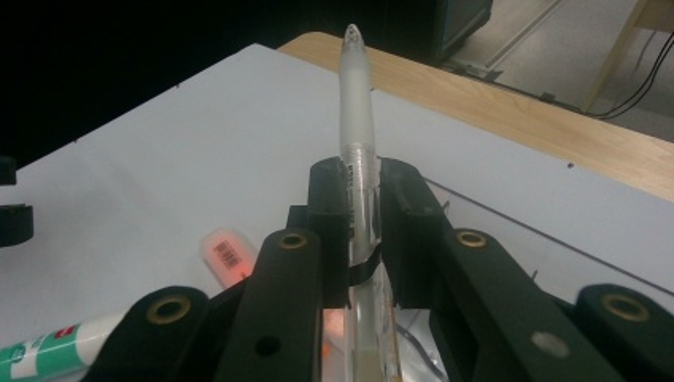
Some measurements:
Depth estimate for pixel [271, 132], please.
A: 223 mm
B: 341 mm
C: 146 mm
D: 522 mm
-> B
Which lies at a shorter distance from the camera: pixel [299, 134] or pixel [463, 271]?
A: pixel [299, 134]
B: pixel [463, 271]
-> B
Let me know the depth of pixel [534, 51].
A: 984 mm
B: 554 mm
C: 1748 mm
-> C
